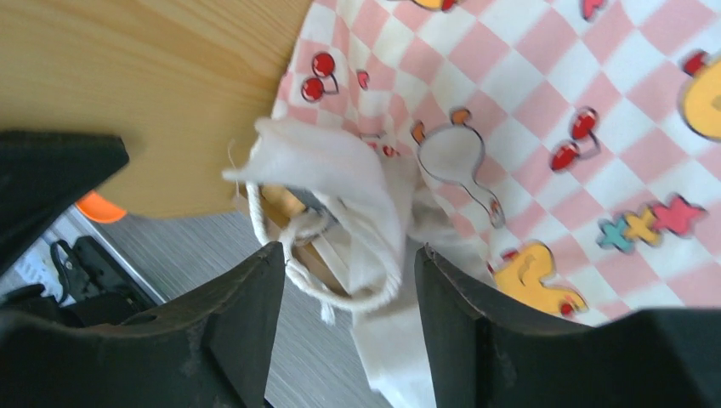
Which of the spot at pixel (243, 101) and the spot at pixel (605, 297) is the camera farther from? the spot at pixel (243, 101)
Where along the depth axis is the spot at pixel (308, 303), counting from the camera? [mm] 332 mm
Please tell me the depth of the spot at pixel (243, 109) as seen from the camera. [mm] 185 mm
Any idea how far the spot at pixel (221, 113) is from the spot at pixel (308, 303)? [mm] 207 mm
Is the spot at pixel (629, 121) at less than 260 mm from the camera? yes
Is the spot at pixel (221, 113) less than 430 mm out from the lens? yes
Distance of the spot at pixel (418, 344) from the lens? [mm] 183 mm
